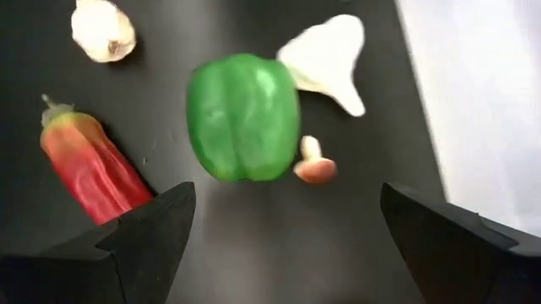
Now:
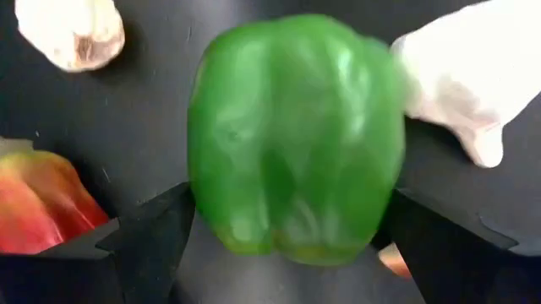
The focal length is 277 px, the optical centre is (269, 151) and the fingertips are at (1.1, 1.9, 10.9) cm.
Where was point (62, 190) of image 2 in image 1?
[98, 136]
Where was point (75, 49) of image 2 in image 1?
[108, 49]
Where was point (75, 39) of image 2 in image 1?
[109, 42]
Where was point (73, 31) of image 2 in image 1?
[108, 38]
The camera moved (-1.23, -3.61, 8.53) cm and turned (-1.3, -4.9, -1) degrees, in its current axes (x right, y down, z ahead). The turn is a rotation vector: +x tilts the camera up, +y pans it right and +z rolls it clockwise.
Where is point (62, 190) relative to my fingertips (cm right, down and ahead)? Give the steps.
In image 1: (98, 136)
Lens distortion: small
Corrected for the turn = (98, 136) rotated by (1.3, 4.9, 1) degrees = (129, 128)
Parallax in x = 129 - 62 = 67 px
Pixels from centre = 129 - 269 = -140 px
Depth = (focal length × move right - pixels from centre × move ahead) / parallax = (277 × (-1.23) - (-140) × 8.53) / 67 = (-340.71 - (-1194.2)) / 67 = 853.49 / 67 = 12.7 cm
Right of the camera = (x - centre x) × depth / focal length = (62 - 269) × 12.7 / 277 = -9.5 cm
Down from the camera = (y - centre y) × depth / focal length = (190 - 151) × 12.7 / 277 = 1.8 cm
From the fingertips = (right, down, depth) - fingertips = (-9.5, 1.8, 12.7) - (1.1, 1.9, 10.9) = (-10.6, -0.1, 1.8) cm
Would the fingertips close on that exact spot? no
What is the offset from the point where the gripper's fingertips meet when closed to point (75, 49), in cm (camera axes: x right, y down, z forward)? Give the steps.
In image 1: (108, 49)
Lens distortion: small
Corrected for the turn = (108, 49) rotated by (1.3, 4.9, 1) degrees = (139, 44)
Parallax in x = 139 - 75 = 64 px
Pixels from centre = 139 - 269 = -130 px
Depth = (focal length × move right - pixels from centre × move ahead) / parallax = (277 × (-1.23) - (-130) × 8.53) / 64 = (-340.71 - (-1108.9)) / 64 = 768.19 / 64 = 12.0 cm
Right of the camera = (x - centre x) × depth / focal length = (75 - 269) × 12.0 / 277 = -8.4 cm
Down from the camera = (y - centre y) × depth / focal length = (49 - 151) × 12.0 / 277 = -4.4 cm
From the fingertips = (right, down, depth) - fingertips = (-8.4, -4.4, 12.0) - (1.1, 1.9, 10.9) = (-9.5, -6.3, 1.1) cm
Would the fingertips close on that exact spot? no
